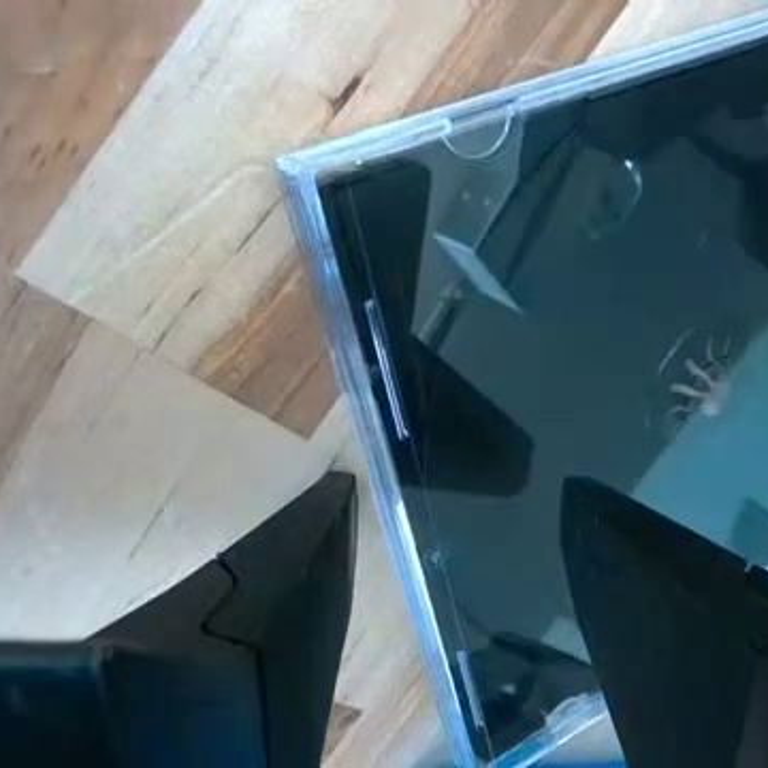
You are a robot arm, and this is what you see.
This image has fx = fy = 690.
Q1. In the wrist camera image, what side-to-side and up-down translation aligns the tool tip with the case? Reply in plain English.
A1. The end effector points straight at the case after shifting 2.8 centimeters right and 3.8 centimeters up.

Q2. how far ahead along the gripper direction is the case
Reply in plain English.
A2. The fingertips would come level with the case after a forward move of 1.3 centimeters.

